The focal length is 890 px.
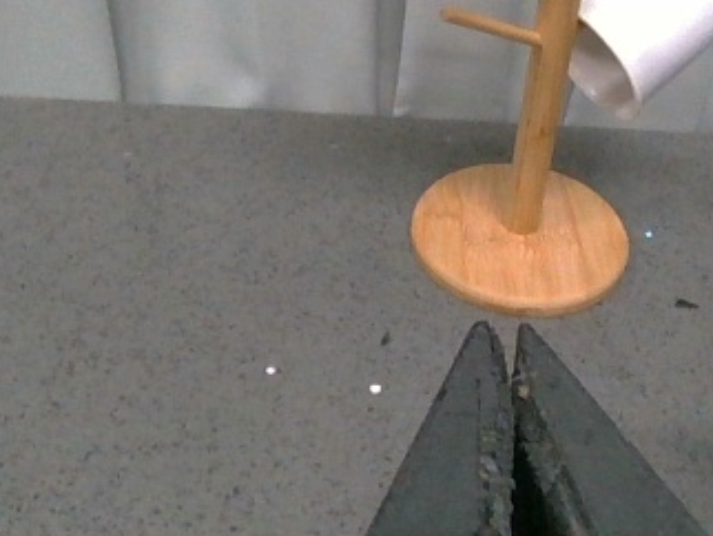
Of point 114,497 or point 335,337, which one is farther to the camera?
point 335,337

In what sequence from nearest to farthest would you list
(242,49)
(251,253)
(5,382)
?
(5,382), (251,253), (242,49)

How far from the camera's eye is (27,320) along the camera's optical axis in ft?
1.56

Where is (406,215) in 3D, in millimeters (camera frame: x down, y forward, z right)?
(-33, 554, 32)

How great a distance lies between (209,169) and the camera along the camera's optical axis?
1.917ft

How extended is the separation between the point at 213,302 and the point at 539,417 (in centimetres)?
41.9

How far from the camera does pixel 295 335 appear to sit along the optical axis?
1.549 ft

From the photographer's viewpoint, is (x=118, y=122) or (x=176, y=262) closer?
(x=176, y=262)

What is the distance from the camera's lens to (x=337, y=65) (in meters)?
0.62

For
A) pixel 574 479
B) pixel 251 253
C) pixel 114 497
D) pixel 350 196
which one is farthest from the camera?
pixel 350 196

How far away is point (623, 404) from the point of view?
44.4 cm

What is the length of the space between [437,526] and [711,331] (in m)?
0.46

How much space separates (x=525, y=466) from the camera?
0.270 ft

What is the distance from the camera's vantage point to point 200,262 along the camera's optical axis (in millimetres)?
515

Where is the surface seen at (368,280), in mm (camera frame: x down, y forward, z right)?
(6, 507, 7)

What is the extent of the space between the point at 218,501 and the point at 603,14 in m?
0.30

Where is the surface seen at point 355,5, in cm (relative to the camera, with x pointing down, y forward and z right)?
(-17.7, 58.5, -0.1)

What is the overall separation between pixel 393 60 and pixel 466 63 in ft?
0.17

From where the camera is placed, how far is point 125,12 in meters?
0.60

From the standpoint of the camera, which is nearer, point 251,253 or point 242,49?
point 251,253

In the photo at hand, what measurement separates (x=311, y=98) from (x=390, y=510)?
584mm

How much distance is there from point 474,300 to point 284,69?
236 millimetres

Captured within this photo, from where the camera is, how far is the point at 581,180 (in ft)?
1.94
